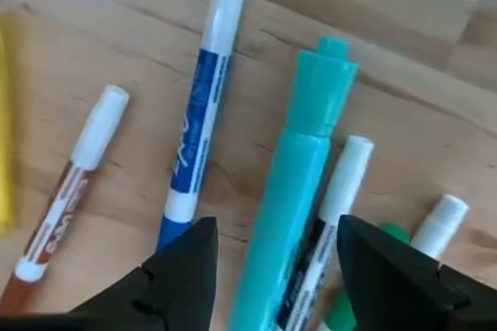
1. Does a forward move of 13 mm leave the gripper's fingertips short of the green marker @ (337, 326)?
yes
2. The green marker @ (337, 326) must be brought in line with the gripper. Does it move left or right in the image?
left
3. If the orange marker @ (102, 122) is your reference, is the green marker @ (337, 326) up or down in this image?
down
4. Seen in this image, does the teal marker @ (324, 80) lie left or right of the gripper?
right
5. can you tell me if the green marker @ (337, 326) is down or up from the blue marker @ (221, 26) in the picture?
down
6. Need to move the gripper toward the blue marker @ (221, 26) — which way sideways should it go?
left
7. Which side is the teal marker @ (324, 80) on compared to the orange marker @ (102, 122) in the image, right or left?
right
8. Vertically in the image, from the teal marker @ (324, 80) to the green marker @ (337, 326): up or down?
down
